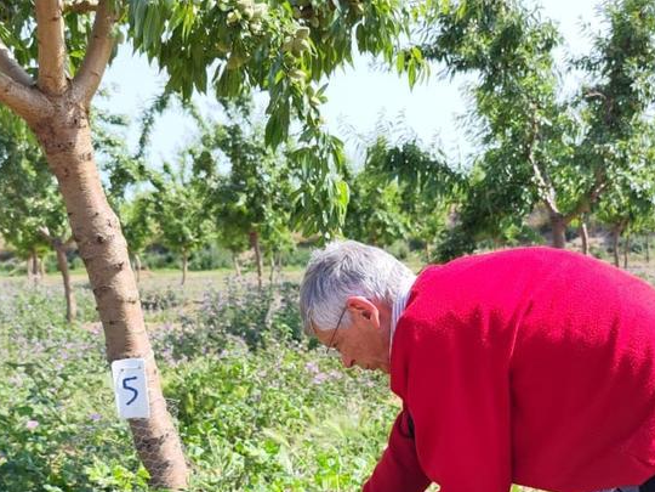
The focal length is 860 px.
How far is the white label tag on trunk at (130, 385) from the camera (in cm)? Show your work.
Opposite edges: (127, 358), (133, 419)
True size ~ 24.0 cm
Size in the image = sqrt((133 - 127)**2 + (419 - 358)**2) = 61 px
Distance = focal length * true size / size in the image = 860 * 24.0 / 61 = 338.4 cm
